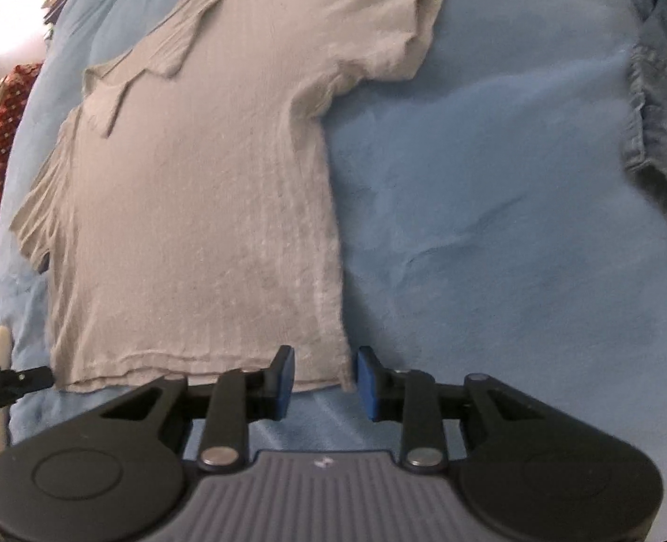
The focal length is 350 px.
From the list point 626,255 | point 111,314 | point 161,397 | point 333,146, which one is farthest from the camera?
point 111,314

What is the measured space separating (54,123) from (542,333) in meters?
0.707

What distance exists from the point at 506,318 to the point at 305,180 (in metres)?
0.131

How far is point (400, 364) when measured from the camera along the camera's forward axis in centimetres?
17.0

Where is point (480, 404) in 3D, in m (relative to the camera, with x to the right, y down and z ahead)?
(0.035, 0.032, 0.074)

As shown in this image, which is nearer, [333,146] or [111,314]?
[333,146]

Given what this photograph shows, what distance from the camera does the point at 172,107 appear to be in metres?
0.264

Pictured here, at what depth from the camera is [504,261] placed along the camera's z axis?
6.02 inches

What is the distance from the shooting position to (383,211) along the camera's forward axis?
0.180m

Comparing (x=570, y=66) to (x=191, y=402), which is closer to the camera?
(x=191, y=402)

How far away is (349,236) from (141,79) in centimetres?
31.6

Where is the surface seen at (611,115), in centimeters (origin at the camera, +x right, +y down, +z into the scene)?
(14.5, -8.2, 12.6)

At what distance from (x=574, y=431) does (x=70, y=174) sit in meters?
0.505

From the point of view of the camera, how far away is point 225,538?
3.7 cm

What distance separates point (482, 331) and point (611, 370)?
2.87 inches

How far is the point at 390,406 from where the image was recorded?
0.091 metres

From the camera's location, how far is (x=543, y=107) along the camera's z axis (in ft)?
0.475

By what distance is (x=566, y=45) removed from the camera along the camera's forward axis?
0.446 feet

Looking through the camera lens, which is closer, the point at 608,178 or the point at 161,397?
the point at 161,397

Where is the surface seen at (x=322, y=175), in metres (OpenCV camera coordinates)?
(-0.006, -0.054, 0.193)

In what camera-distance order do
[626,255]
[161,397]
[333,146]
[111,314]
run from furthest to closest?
1. [111,314]
2. [333,146]
3. [626,255]
4. [161,397]

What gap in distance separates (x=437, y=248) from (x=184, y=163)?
7.83 inches

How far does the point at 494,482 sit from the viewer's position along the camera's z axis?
0.046 m
